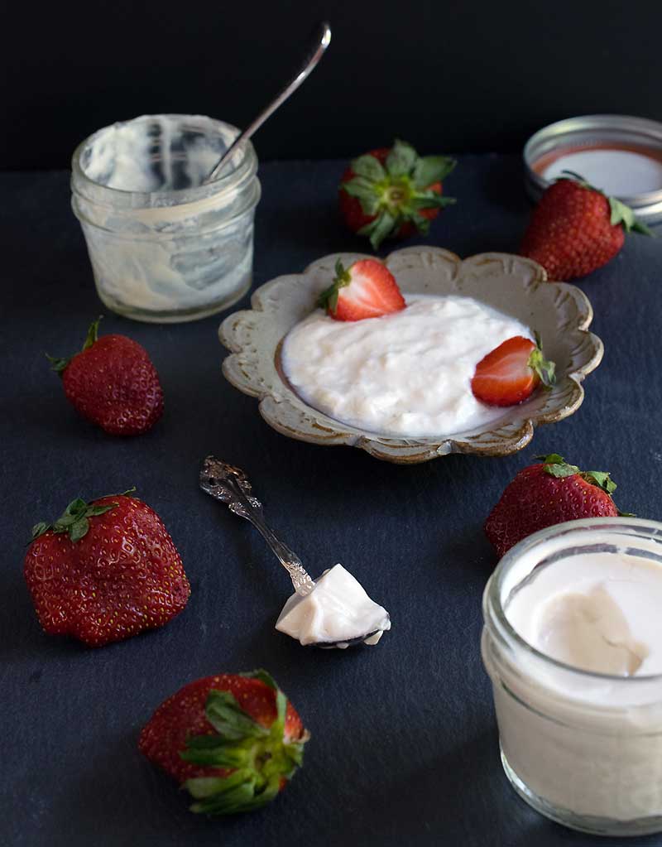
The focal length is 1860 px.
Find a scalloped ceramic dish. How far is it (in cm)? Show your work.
Location: (419, 278)
Edges: (226, 359), (598, 339)
Size in the image = sqrt((598 - 226)**2 + (359 - 339)**2) = 373 px
True size ~ 13.1 cm
Distance from the camera = focal length * true size / size in the image = 1860 * 13.1 / 373 = 65.3 cm
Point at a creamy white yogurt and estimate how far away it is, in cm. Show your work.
Location: (400, 365)
Edges: (286, 373), (531, 336)
Size in the image = sqrt((531 - 286)**2 + (373 - 336)**2) = 248 px
True size ~ 8.5 cm
Distance from the camera = focal length * true size / size in the image = 1860 * 8.5 / 248 = 63.8 cm
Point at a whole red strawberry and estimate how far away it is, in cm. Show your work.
Location: (227, 740)
Edges: (140, 737), (304, 743)
Size in the image = sqrt((304 - 140)**2 + (743 - 737)**2) = 164 px
True size ~ 4.4 cm
Distance from the camera = focal length * true size / size in the image = 1860 * 4.4 / 164 = 49.9 cm
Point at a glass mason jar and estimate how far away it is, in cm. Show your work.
Location: (166, 216)
Edges: (146, 116), (188, 320)
Size in the image = sqrt((188 - 146)**2 + (320 - 116)**2) = 208 px
True size ~ 7.8 cm
Distance from the camera = focal length * true size / size in the image = 1860 * 7.8 / 208 = 69.8 cm
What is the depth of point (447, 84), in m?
0.79
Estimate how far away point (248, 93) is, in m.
0.79
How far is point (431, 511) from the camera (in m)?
0.61
